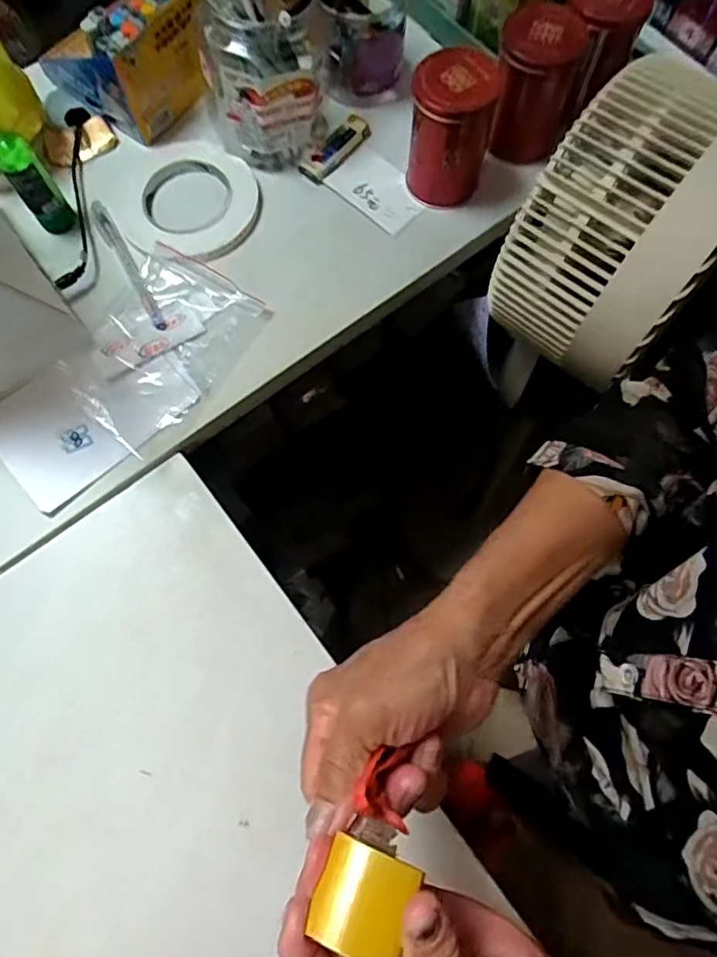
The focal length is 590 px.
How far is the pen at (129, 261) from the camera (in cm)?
51.0
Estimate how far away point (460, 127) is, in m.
0.462
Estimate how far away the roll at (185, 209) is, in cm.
53.0
